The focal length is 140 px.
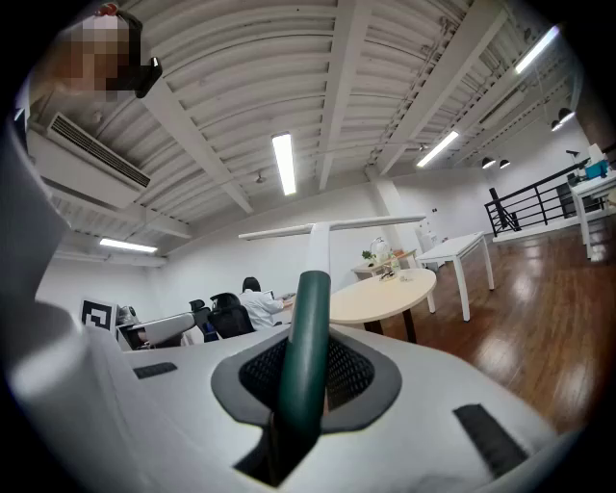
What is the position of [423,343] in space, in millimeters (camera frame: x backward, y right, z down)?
(-1110, 1193, 1002)

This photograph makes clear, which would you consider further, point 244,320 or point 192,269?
point 192,269

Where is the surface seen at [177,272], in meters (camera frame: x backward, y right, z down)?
(-2.856, -3.278, 0.647)

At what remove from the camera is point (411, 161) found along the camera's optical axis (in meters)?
3.681

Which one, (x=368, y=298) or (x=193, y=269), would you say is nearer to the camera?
(x=368, y=298)

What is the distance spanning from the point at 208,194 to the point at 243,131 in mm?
1502

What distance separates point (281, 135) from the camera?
1.217 metres

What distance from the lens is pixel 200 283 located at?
2.897 meters

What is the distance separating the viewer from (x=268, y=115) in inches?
55.51

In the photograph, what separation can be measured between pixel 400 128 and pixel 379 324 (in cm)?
328.8

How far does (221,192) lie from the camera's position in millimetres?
2498

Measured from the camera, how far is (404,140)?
2.119m

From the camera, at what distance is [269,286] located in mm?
3036

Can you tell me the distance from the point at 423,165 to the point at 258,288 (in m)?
4.302

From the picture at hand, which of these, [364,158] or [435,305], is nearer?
[435,305]

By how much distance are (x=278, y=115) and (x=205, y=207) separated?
2.386 meters

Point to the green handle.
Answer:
(306, 346)

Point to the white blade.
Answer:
(332, 226)

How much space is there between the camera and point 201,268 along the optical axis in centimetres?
293.9
